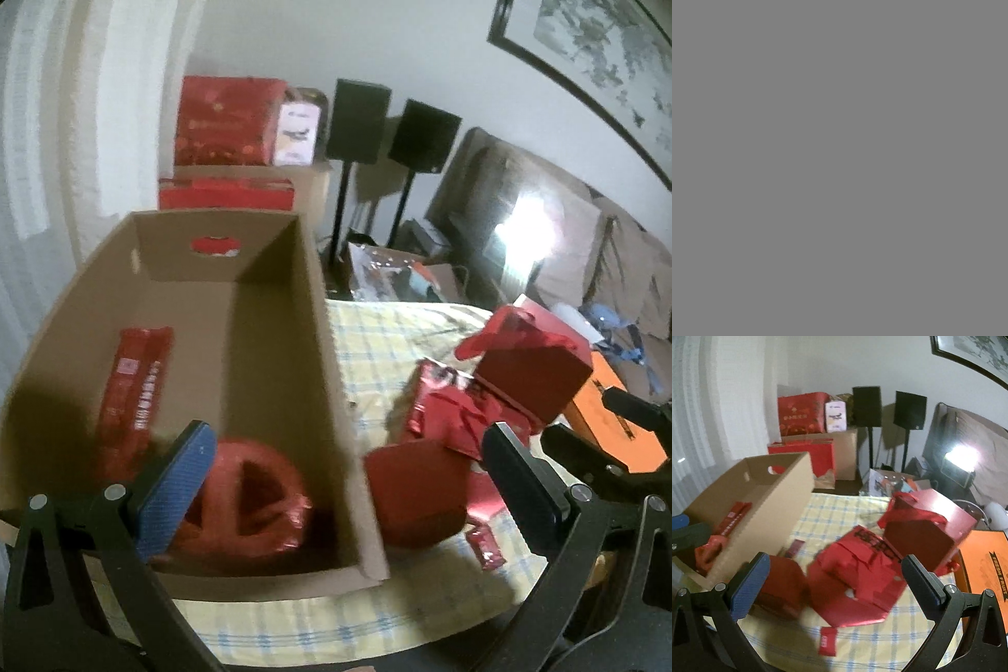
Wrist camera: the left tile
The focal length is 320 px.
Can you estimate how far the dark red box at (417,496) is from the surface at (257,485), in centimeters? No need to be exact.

10 centimeters

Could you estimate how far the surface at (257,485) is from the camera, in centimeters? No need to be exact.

17 centimeters

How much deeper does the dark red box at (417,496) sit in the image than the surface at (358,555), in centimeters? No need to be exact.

6 centimeters

